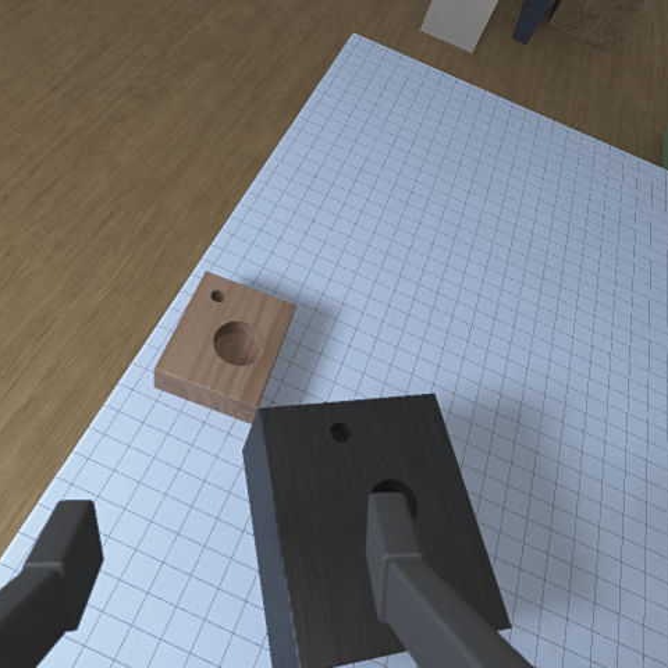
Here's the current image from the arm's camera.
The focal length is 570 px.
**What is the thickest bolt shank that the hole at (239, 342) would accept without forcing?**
1.0 inches

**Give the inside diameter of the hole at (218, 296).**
0.3 inches

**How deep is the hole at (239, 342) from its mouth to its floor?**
0.4 inches

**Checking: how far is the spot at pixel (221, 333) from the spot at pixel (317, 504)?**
4.3 inches

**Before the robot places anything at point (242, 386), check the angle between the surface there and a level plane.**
0 degrees

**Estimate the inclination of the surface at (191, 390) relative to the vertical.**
1 degree

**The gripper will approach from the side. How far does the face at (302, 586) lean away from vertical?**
90 degrees

